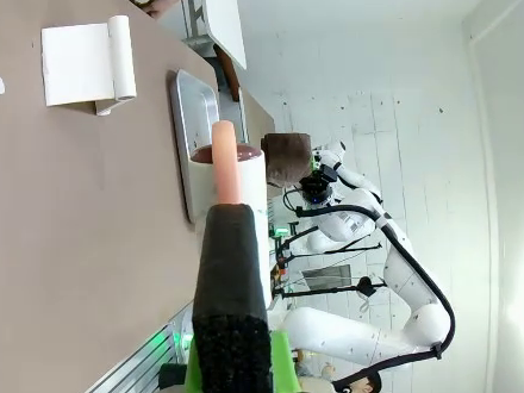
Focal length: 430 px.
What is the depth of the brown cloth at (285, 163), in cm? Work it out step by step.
Actual size ≈ 12.7 cm
Opposite edges: (285, 133), (285, 186)
Size in the image = 186 − 133 = 53 px
Distance from the camera = focal length × actual size / size in the image = 430 × 12.7 / 53 = 103.0 cm
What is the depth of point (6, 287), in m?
0.39
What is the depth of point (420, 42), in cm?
351.9
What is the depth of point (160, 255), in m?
0.77
